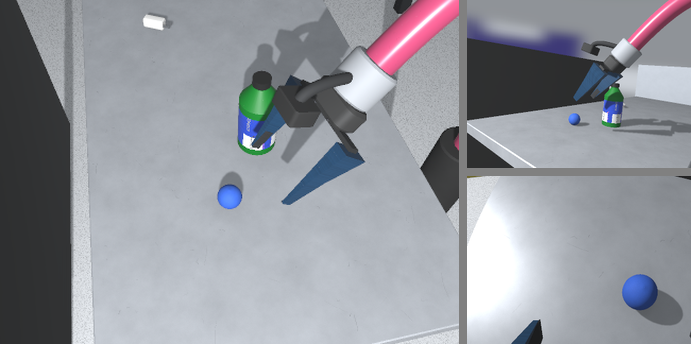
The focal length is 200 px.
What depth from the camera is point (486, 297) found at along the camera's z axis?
25.0 centimetres

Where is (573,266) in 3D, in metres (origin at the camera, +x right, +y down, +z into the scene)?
(-0.007, 0.008, 0.255)

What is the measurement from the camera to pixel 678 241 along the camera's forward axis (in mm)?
258

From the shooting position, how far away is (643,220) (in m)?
0.275

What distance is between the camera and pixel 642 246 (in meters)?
0.259

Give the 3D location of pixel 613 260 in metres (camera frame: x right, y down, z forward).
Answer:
(0.044, 0.000, 0.254)

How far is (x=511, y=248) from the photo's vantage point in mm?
275

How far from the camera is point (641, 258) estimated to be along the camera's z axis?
252 mm

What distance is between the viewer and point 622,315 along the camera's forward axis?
22.5cm

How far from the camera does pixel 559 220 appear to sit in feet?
0.939

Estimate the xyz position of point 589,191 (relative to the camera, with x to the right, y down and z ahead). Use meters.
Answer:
(0.015, -0.108, 0.305)

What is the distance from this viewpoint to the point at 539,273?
0.839ft
